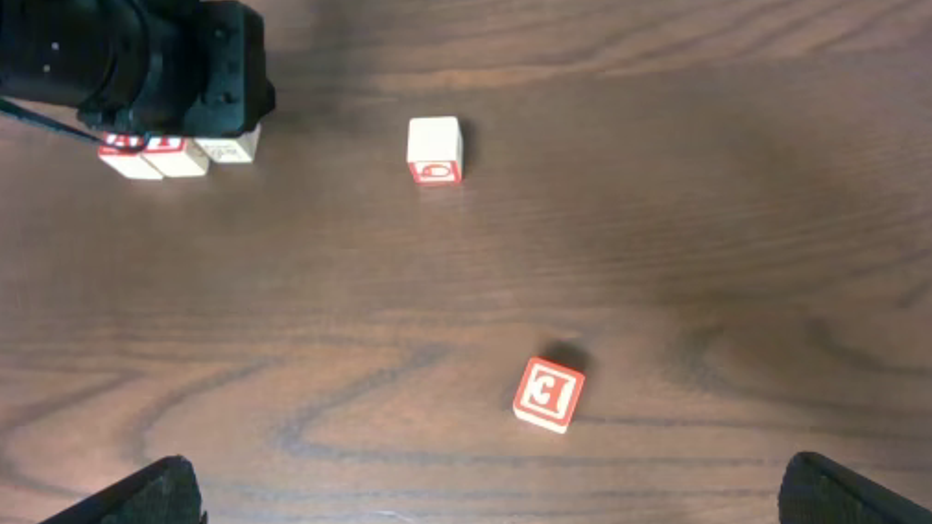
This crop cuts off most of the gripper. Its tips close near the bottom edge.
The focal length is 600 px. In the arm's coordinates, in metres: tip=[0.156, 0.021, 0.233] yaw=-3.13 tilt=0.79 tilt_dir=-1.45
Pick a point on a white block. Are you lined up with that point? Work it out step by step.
White block: pixel (128, 163)
Where the gripper would land if lowered vertically: (533, 507)
Offset right in the picture: about -0.262 m
Offset up in the picture: about 0.212 m
Picture right, in the arm's axes = (cos(yaw), sin(yaw)) = (cos(-3.13), sin(-3.13)) = (-1.000, -0.012)
Picture up, in the arm's axes = (-sin(yaw), cos(yaw)) = (0.012, -1.000)
Move = offset right * picture right + offset up * picture up = -0.262 * (-1.000, -0.012) + 0.212 * (0.012, -1.000) = (0.265, -0.209) m
Goal = tip + move = (0.156, 0.021) + (0.265, -0.209) = (0.421, -0.188) m
Distance to move = sqrt(0.265^2 + (-0.209)^2) = 0.337 m
Lined up (within 0.02 m)? 0.337 >= 0.02, so no
